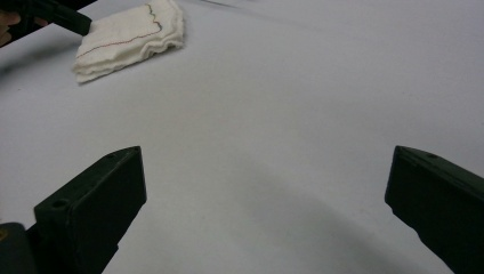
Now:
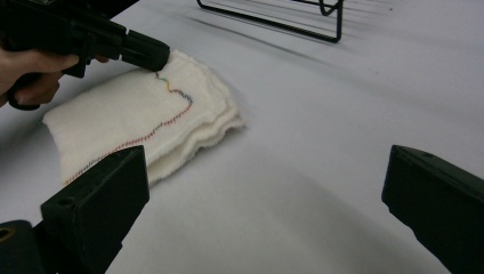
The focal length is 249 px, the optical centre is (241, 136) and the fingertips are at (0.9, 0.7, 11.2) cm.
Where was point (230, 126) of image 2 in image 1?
[170, 42]
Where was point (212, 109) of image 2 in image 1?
[163, 32]
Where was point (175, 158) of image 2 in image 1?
[136, 53]
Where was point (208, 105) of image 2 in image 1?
[165, 29]
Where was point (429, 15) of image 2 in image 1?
out of view
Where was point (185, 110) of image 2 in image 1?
[155, 32]
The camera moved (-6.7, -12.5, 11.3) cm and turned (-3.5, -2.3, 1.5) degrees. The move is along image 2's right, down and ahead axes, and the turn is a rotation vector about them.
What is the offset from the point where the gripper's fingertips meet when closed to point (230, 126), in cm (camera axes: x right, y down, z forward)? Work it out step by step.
Same point in image 1: (170, 42)
Lens distortion: small
Corrected for the turn = (170, 42) rotated by (3.5, 2.3, -1.5) degrees = (176, 27)
Shift in y = 27 − 126 = -99 px
Pixels from centre = 27 − 136 = -109 px
Depth = (focal length × move down − pixels from centre × move ahead) / shift = (249 × (-12.5) − (-109) × 11.3) / (-99) = (-3112.5 − (-1231.7)) / (-99) = -1880.8 / (-99) = 19.0 cm
Right of the camera = (x − centre x) × depth / focal length = (230 − 241) × 19.0 / 249 = -0.8 cm
Down from the camera = (y − centre y) × depth / focal length = (126 − 136) × 19.0 / 249 = -0.8 cm
From the fingertips = (right, down, depth) − fingertips = (-0.8, -0.8, 19.0) − (0.9, 0.7, 11.2) = (-1.7, -1.5, 7.8) cm
Is that point where the fingertips would close? no
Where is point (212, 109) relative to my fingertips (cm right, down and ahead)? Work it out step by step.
Same point in image 1: (163, 32)
Lens distortion: small
Corrected for the turn = (163, 32) rotated by (3.5, 2.3, -1.5) degrees = (169, 17)
Shift in y = 17 − 109 = -92 px
Pixels from centre = 17 − 136 = -119 px
Depth = (focal length × move down − pixels from centre × move ahead) / shift = (249 × (-12.5) − (-119) × 11.3) / (-92) = (-3112.5 − (-1344.7)) / (-92) = -1767.8 / (-92) = 19.2 cm
Right of the camera = (x − centre x) × depth / focal length = (212 − 241) × 19.2 / 249 = -2.2 cm
Down from the camera = (y − centre y) × depth / focal length = (109 − 136) × 19.2 / 249 = -2.1 cm
From the fingertips = (right, down, depth) − fingertips = (-2.2, -2.1, 19.2) − (0.9, 0.7, 11.2) = (-3.1, -2.8, 8.0) cm
Is that point where the fingertips would close? no
